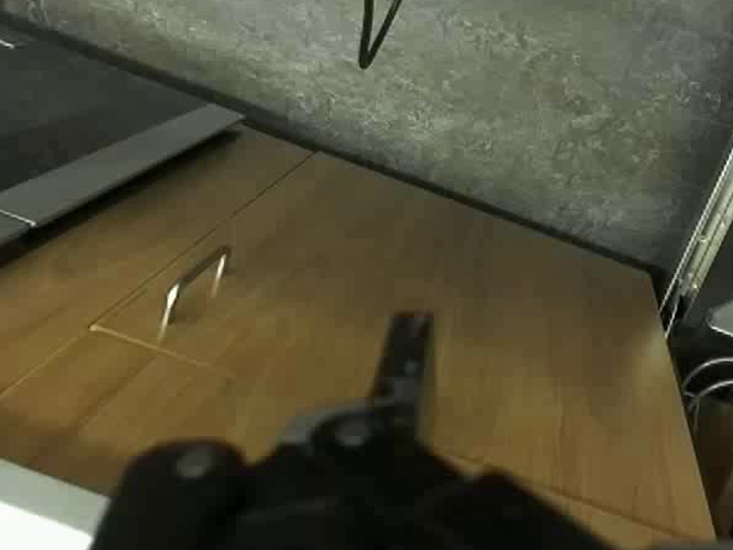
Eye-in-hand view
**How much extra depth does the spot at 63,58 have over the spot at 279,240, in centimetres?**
29.7

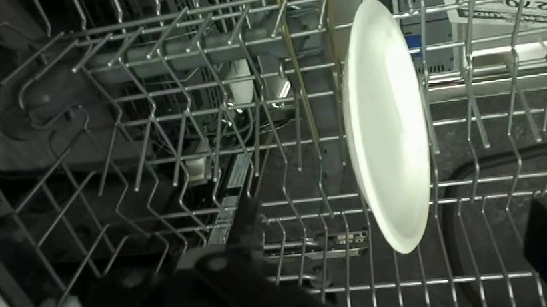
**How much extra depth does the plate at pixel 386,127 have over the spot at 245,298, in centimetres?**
27.3

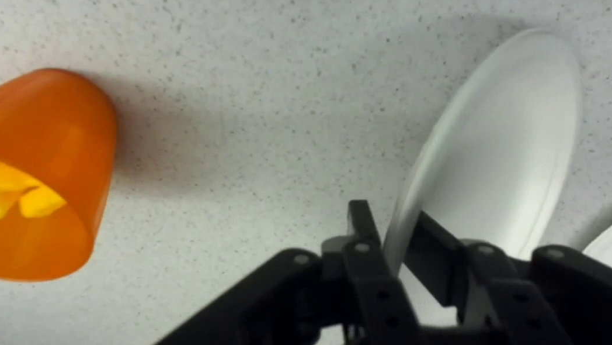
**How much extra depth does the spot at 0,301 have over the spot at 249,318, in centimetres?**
24.5

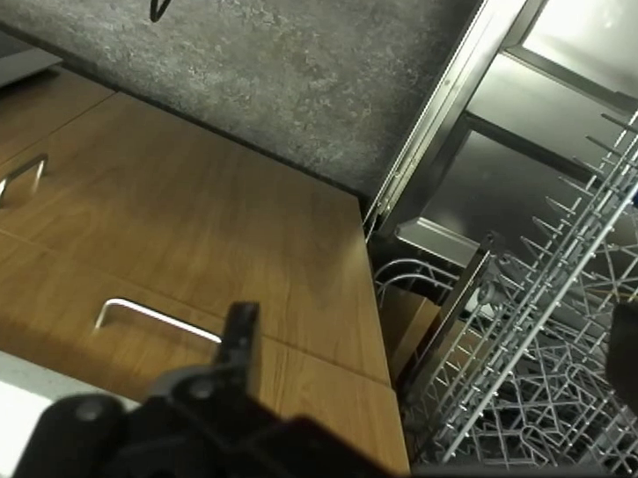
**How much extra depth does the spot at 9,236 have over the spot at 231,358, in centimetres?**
46.6

